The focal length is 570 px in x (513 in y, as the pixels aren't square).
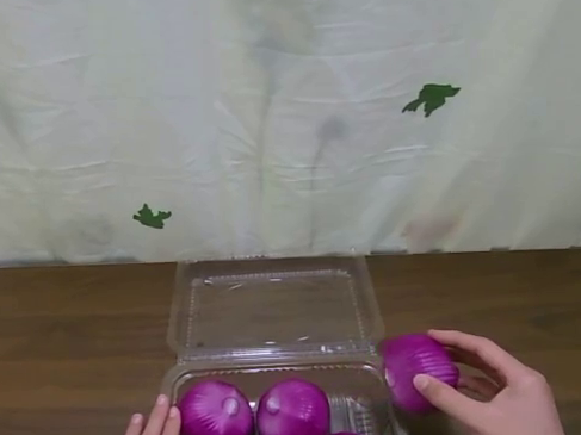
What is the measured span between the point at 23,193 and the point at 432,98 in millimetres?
460

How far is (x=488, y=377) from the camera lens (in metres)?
0.524

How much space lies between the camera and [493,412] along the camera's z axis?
43.7 cm

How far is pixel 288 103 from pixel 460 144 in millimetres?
190

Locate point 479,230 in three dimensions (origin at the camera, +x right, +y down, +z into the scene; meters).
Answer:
(0.227, 0.017, 0.712)

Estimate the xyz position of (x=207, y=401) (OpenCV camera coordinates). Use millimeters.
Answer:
(-78, 193, 533)

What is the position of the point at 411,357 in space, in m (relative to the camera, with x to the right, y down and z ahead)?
(0.103, 0.133, 0.497)

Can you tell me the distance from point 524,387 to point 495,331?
24.3 cm

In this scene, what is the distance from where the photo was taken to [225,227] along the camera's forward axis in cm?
70.2

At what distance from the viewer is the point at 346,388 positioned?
61.4cm

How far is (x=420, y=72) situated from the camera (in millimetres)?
542

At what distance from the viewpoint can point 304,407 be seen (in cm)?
52.7

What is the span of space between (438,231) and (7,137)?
0.505 metres

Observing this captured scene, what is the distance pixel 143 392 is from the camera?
598 millimetres

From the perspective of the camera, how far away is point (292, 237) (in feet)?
2.316

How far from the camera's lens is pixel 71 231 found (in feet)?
2.275

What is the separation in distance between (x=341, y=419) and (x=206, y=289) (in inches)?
9.06
